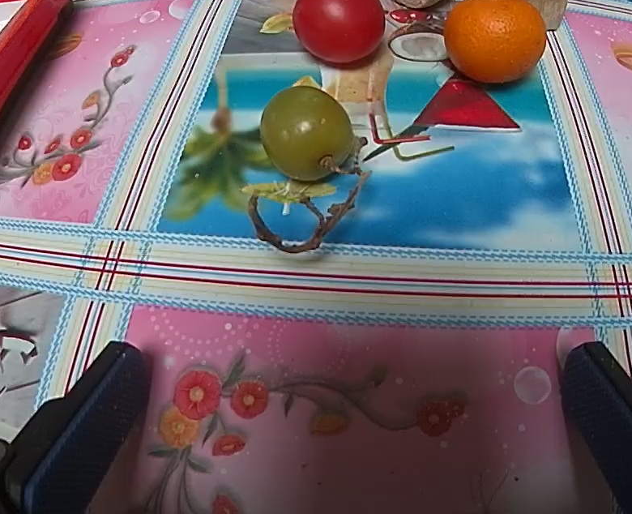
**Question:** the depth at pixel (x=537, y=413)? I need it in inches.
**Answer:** about 4.1 in

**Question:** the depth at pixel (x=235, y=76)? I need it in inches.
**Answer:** about 6.7 in

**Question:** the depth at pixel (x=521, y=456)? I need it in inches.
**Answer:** about 3.9 in

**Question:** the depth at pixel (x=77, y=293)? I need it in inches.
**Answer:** about 5.1 in

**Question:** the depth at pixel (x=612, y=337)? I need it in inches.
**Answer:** about 4.4 in

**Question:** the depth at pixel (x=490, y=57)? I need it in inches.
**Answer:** about 5.5 in

